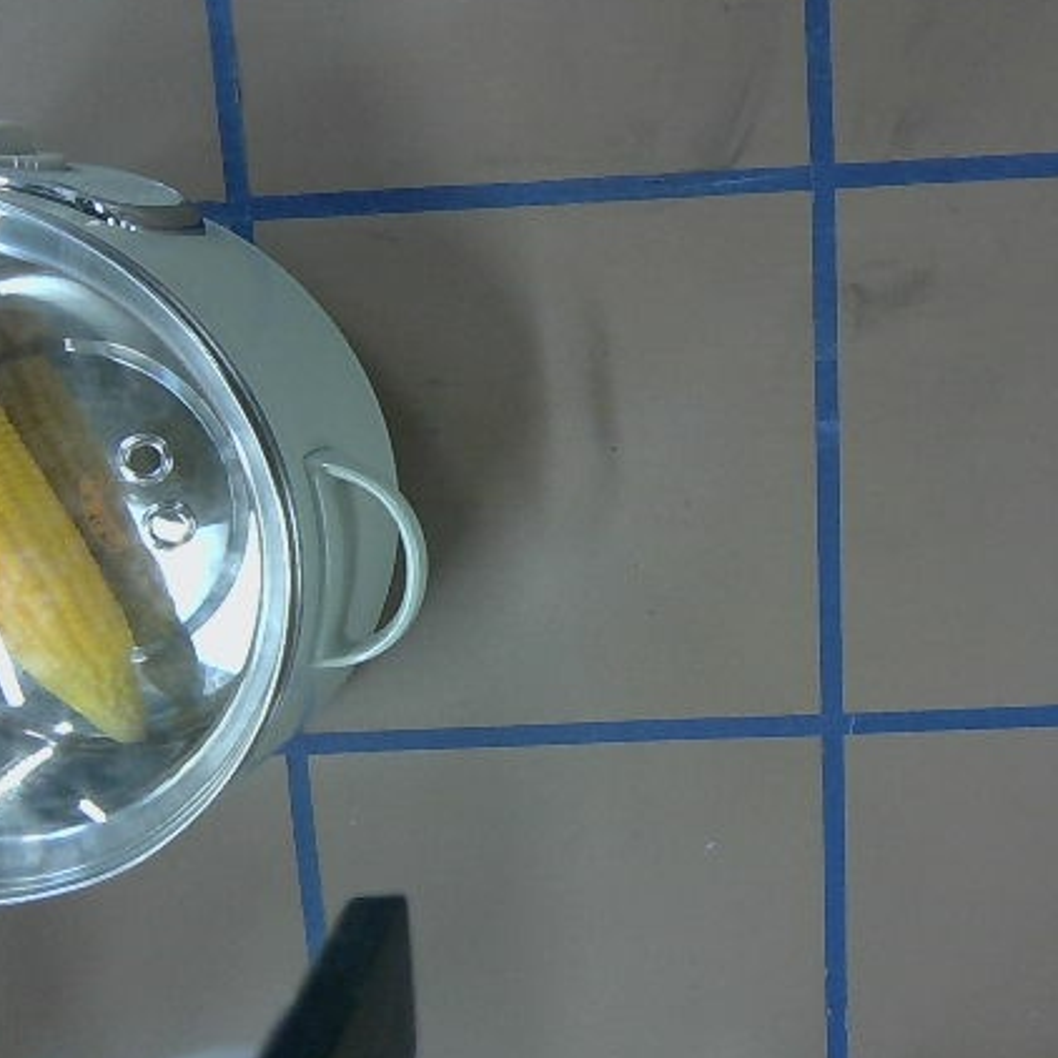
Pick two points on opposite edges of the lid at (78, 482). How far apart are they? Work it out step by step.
Actual span ≈ 21.8 cm
Endpoints: (78, 219), (78, 883)
Apparent span = 883 − 219 = 664 px
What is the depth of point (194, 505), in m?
0.427
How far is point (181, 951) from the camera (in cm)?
54.4
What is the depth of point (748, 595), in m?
0.505
